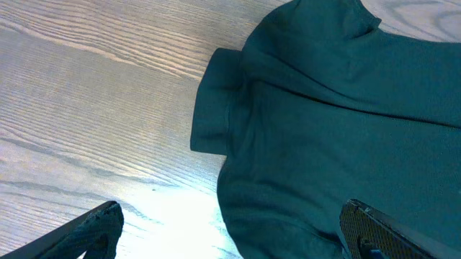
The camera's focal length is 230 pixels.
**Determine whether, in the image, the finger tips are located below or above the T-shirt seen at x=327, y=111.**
below

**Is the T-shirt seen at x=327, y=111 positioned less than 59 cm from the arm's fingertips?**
yep

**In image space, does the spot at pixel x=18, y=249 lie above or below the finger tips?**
below

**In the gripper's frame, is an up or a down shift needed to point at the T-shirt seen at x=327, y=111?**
down

